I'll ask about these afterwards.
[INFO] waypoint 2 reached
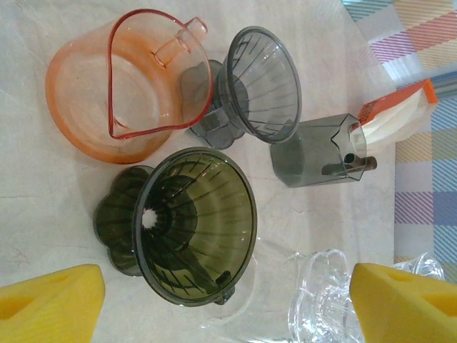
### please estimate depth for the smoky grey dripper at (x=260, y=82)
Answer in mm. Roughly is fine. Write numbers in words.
two hundred ninety-seven millimetres

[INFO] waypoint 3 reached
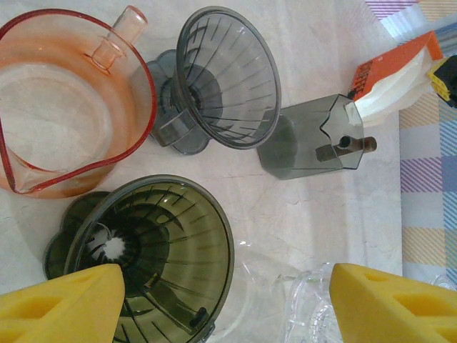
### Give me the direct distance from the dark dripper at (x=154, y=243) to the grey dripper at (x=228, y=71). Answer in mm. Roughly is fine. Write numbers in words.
one hundred sixty millimetres

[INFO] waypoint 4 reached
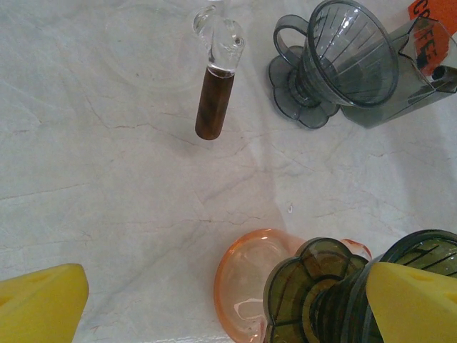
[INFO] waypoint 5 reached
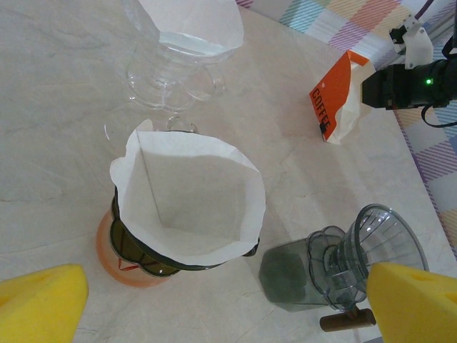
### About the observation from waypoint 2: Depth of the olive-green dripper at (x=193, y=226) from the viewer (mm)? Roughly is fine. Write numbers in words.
two hundred forty-four millimetres

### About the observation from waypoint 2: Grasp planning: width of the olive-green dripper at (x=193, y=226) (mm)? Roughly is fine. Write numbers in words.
one hundred twenty-six millimetres

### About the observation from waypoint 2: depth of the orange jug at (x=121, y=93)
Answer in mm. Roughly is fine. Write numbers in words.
two hundred forty-two millimetres

